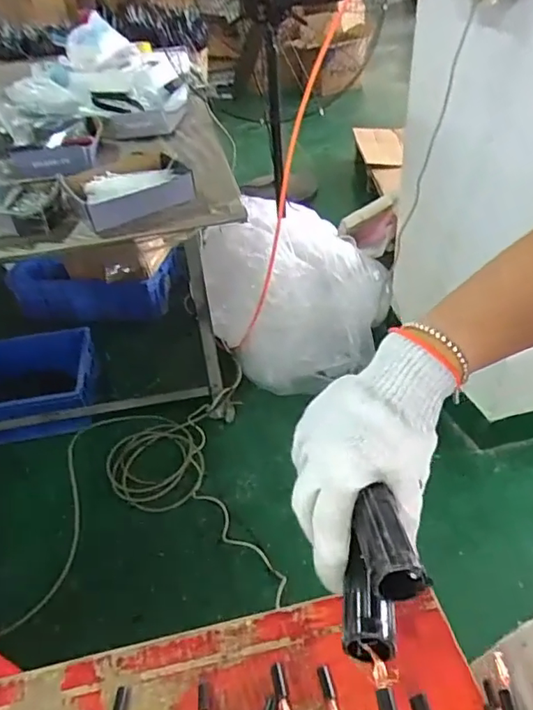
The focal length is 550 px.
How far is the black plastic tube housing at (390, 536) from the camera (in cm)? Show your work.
Edges: (361, 491), (408, 600)
Actual size: about 6.8 cm
Size in pixels = sqrt((408 - 361)^2 + (600 - 491)^2) = 119 px
Distance from the camera = focal length * actual size / size in pixels = 550 * 6.8 / 119 = 31.4 cm
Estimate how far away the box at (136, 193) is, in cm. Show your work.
Edges: (70, 205), (193, 175)
Actual size: about 28.1 cm
Size in pixels = sqrt((193 - 70)^2 + (205 - 175)^2) = 127 px
Distance from the camera = focal length * actual size / size in pixels = 550 * 28.1 / 127 = 121.7 cm
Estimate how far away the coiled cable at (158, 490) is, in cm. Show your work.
Edges: (105, 467), (205, 467)
Actual size: about 29.1 cm
Size in pixels = 205 - 105 = 100 px
Distance from the camera = focal length * actual size / size in pixels = 550 * 29.1 / 100 = 160.1 cm
